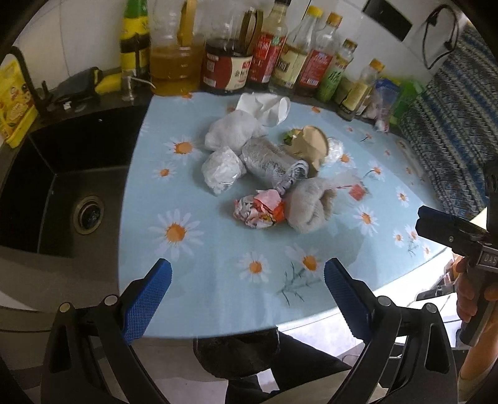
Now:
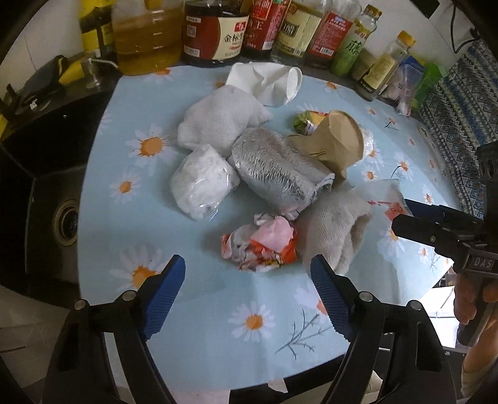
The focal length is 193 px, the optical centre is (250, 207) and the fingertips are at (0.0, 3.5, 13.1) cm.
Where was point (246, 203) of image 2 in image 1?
[250, 185]
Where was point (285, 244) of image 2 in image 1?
[276, 205]
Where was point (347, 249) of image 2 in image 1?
[319, 211]
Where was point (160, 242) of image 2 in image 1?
[190, 208]
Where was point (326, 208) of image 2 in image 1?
[302, 185]
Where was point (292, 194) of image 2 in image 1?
[279, 171]
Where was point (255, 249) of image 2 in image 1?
[256, 205]
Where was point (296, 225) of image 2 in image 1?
[284, 198]
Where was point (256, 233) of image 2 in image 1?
[257, 196]
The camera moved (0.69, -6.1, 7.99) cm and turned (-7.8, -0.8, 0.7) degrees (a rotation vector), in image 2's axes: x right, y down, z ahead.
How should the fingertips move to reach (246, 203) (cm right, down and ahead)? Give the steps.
Match in image 1: (250, 185)
Lens distortion: small
Without the rotation = (250, 185) rotated by (7.8, 0.8, -0.7) degrees = (252, 158)
Parallax in y = 158 - 203 = -45 px
Pixels from centre = 158 - 207 = -49 px
Depth = (focal length * move down - pixels from centre * move ahead) / parallax = (193 * (-6.1) - (-49) * 7.99) / (-45) = (-1177.3 - (-391.51)) / (-45) = -785.79 / (-45) = 17.5 cm
Right of the camera = (x - centre x) * depth / focal length = (246 - 250) * 17.5 / 193 = -0.4 cm
Down from the camera = (y - centre y) * depth / focal length = (203 - 207) * 17.5 / 193 = -0.4 cm
Offset = (right, down, depth) - fingertips = (-0.4, -0.4, 17.5) - (0.0, 3.5, 13.1) = (-0.4, -3.9, 4.4) cm
Between the fingers? no
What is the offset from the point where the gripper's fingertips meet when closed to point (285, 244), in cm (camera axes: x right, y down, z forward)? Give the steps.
Match in image 1: (276, 205)
Lens distortion: small
Without the rotation = (276, 205) rotated by (7.8, 0.8, -0.7) degrees = (279, 178)
Parallax in y = 178 - 244 = -66 px
Pixels from centre = 178 - 207 = -29 px
Depth = (focal length * move down - pixels from centre * move ahead) / parallax = (193 * (-6.1) - (-29) * 7.99) / (-66) = (-1177.3 - (-231.71)) / (-66) = -945.59 / (-66) = 14.3 cm
Right of the camera = (x - centre x) * depth / focal length = (285 - 250) * 14.3 / 193 = 2.6 cm
Down from the camera = (y - centre y) * depth / focal length = (244 - 207) * 14.3 / 193 = 2.7 cm
Offset = (right, down, depth) - fingertips = (2.6, 2.7, 14.3) - (0.0, 3.5, 13.1) = (2.6, -0.8, 1.2) cm
Between the fingers? maybe
